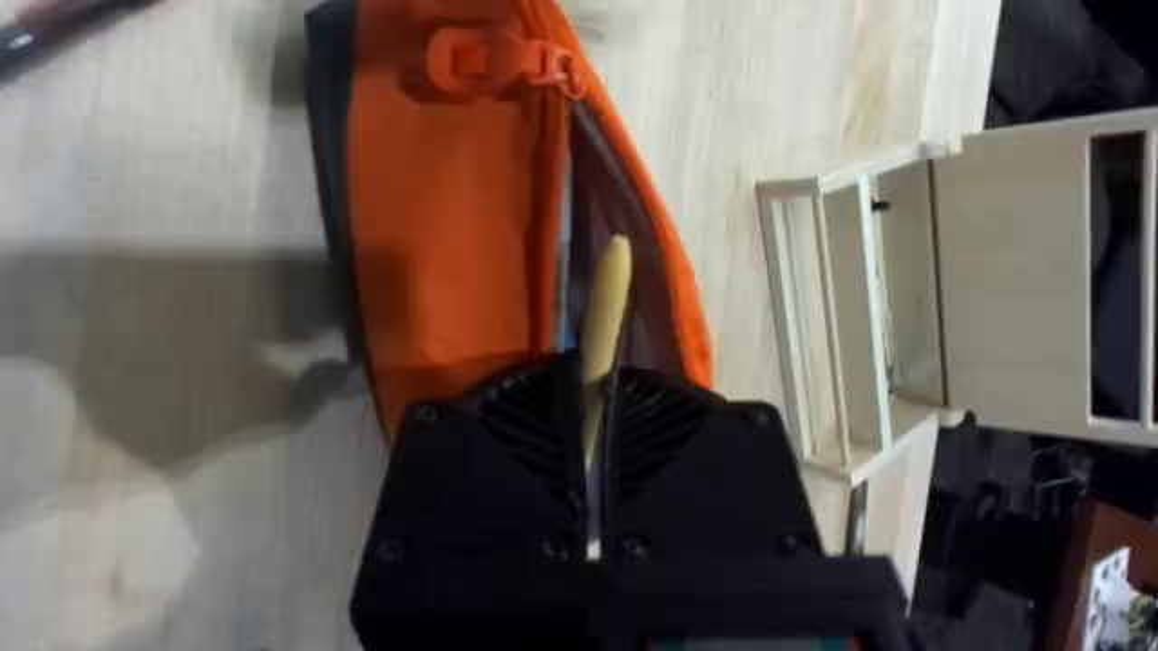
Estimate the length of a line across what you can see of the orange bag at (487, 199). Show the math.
Actual size ~ 10.0 cm
Endpoints: (350, 219), (646, 176)
Size in the image = sqrt((646 - 350)**2 + (219 - 176)**2) = 299 px
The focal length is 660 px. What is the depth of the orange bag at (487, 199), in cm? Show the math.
Distance = focal length * actual size / size in the image = 660 * 10.0 / 299 = 22.1 cm
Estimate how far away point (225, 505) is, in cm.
23.8
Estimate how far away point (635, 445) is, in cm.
14.7
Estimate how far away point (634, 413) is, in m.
0.160
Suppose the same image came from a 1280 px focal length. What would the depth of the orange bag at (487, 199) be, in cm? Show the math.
Distance = focal length * actual size / size in the image = 1280 * 10.0 / 299 = 42.8 cm
